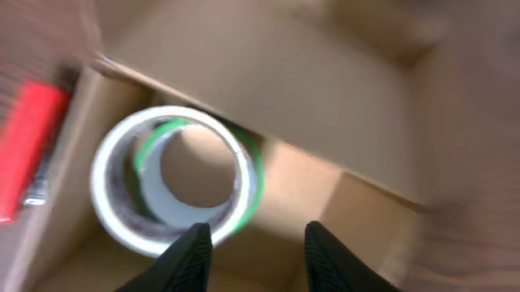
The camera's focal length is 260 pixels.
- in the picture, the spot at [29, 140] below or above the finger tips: above
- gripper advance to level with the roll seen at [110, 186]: 6.1 cm
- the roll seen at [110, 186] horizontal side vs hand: left
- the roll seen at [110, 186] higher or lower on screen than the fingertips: higher
